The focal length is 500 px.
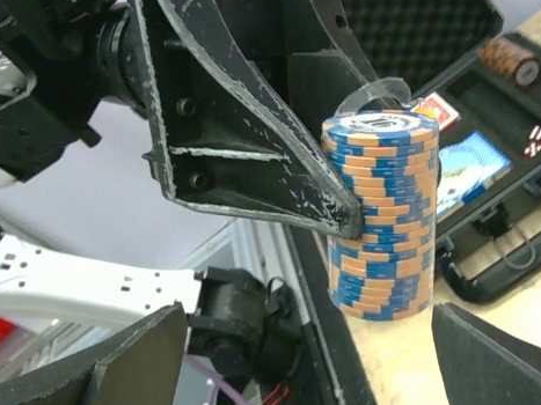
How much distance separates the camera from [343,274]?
0.581 feet

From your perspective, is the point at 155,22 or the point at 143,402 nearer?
the point at 143,402

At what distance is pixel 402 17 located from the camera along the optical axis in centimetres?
60.5

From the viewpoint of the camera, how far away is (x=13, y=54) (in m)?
0.257

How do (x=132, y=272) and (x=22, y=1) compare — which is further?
(x=132, y=272)

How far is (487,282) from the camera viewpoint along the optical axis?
0.449 meters

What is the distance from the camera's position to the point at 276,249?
70.8cm

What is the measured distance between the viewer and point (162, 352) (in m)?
0.124

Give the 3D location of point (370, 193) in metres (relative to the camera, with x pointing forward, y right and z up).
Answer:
(0.160, 0.032, 0.003)

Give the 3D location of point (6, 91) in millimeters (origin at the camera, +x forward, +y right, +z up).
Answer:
(281, -142, 60)

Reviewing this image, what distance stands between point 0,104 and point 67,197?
0.497 m

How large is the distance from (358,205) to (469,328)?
5.9 centimetres

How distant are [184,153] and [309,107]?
2.48 inches

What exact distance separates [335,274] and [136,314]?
329mm

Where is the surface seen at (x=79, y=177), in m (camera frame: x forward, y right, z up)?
(0.743, -0.270, 0.036)

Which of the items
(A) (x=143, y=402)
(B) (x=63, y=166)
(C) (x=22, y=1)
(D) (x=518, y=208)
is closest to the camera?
(A) (x=143, y=402)

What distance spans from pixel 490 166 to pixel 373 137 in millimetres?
361

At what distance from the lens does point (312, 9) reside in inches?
8.13

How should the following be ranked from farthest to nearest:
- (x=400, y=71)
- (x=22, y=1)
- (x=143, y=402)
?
(x=400, y=71) > (x=22, y=1) > (x=143, y=402)

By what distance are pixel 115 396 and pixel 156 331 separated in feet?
0.084

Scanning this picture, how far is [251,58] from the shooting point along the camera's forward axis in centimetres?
21.7

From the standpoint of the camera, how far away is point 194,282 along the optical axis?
49.6 cm

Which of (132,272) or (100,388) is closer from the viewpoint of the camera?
(100,388)
